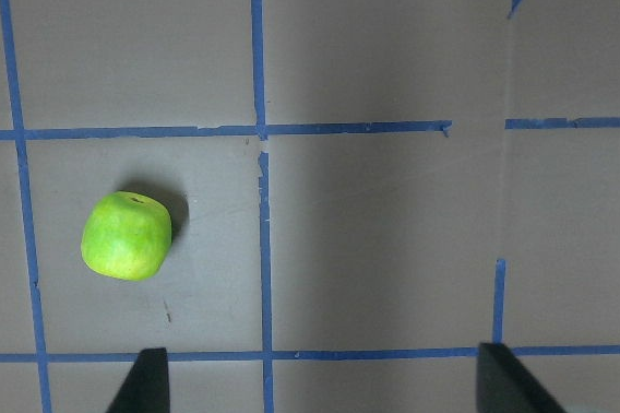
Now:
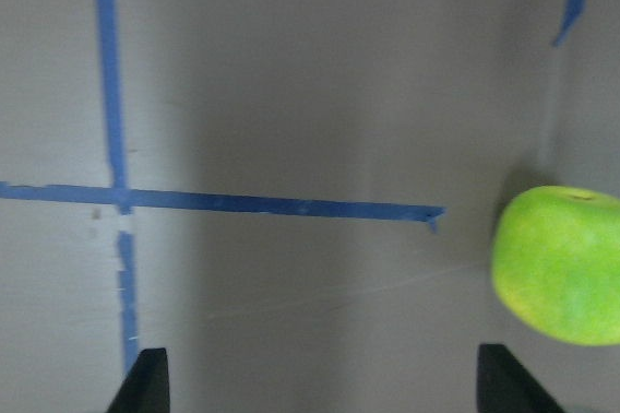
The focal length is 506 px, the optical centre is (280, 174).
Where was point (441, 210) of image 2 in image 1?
[450, 122]
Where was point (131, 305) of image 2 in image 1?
[266, 198]
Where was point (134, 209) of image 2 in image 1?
[269, 136]
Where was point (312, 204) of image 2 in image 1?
[373, 125]
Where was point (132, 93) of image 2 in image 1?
[266, 68]
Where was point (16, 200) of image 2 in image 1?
[201, 137]
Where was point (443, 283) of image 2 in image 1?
[457, 169]
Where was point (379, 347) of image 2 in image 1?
[421, 215]
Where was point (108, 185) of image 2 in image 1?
[254, 123]
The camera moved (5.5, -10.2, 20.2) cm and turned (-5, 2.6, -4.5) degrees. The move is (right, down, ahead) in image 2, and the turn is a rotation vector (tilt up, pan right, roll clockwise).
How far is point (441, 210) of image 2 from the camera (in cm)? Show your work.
In image 1: (450, 122)
Lens distortion: small
Without the rotation = (450, 122) rotated by (5, -2.6, 4.5) degrees = (432, 91)
Shift in y = 91 − 210 = -119 px
Pixels from centre = 91 − 174 = -83 px
Depth = (focal length × move down − pixels from centre × move ahead) / shift = (506 × (-10.2) − (-83) × 20.2) / (-119) = (-5161.2 − (-1676.6)) / (-119) = -3484.6 / (-119) = 29.3 cm
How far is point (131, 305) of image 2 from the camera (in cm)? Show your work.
In image 1: (266, 198)
Lens distortion: small
Without the rotation = (266, 198) rotated by (5, -2.6, 4.5) degrees = (243, 152)
Shift in y = 152 − 305 = -153 px
Pixels from centre = 152 − 174 = -22 px
Depth = (focal length × move down − pixels from centre × move ahead) / shift = (506 × (-10.2) − (-22) × 20.2) / (-153) = (-5161.2 − (-444.4)) / (-153) = -4716.8 / (-153) = 30.8 cm
